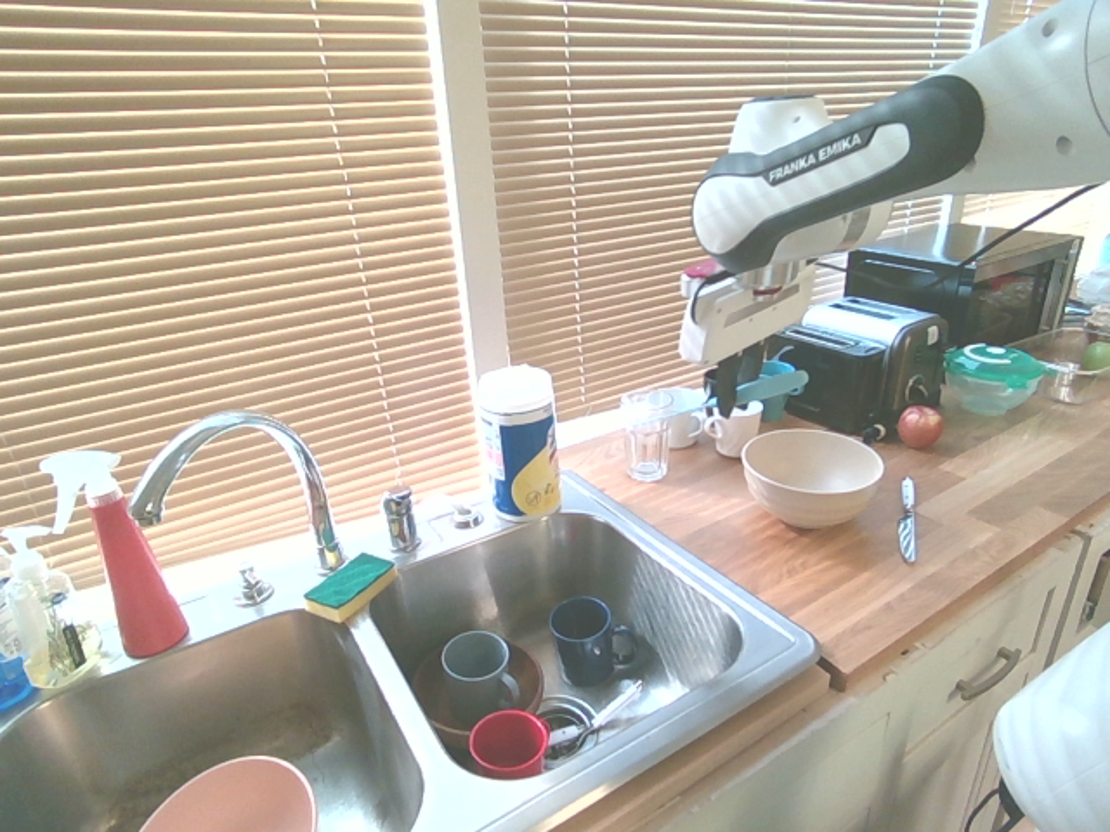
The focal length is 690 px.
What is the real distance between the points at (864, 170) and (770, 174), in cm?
7.9
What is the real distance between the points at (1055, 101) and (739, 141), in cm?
30.4
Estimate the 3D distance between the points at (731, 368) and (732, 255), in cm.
22.5
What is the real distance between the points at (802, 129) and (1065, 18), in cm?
24.8
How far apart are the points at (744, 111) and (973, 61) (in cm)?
26.0
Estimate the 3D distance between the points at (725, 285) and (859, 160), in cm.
25.7
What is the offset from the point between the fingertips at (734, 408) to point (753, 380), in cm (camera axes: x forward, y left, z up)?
-2.1, -1.7, 3.3
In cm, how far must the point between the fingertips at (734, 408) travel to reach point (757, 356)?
7.3
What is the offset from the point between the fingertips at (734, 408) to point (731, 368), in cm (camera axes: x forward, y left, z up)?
-5.6, 1.9, 4.5
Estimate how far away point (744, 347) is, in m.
0.771
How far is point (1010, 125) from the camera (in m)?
0.396
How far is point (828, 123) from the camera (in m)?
0.611
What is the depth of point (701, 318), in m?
0.695
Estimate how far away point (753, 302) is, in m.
0.737
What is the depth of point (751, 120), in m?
0.636
